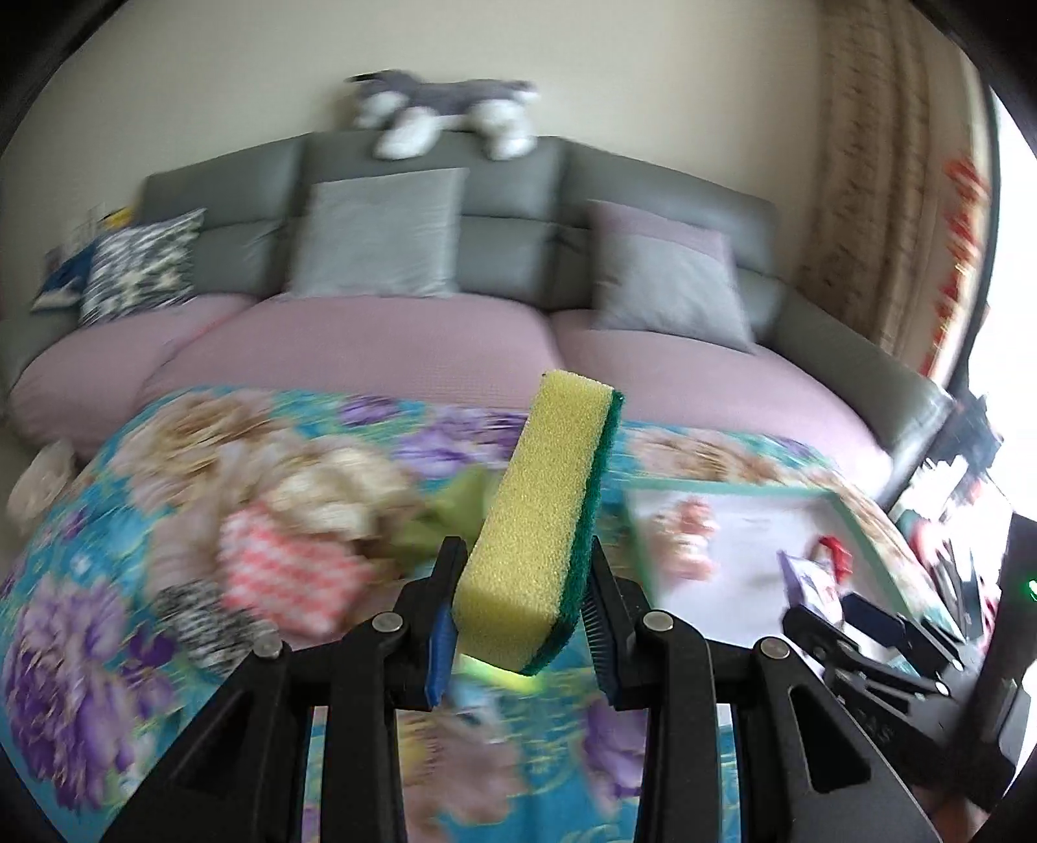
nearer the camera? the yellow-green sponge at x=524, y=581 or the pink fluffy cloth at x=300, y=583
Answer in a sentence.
Comparing the yellow-green sponge at x=524, y=581 and the pink fluffy cloth at x=300, y=583, the smaller distance from the camera belongs to the yellow-green sponge.

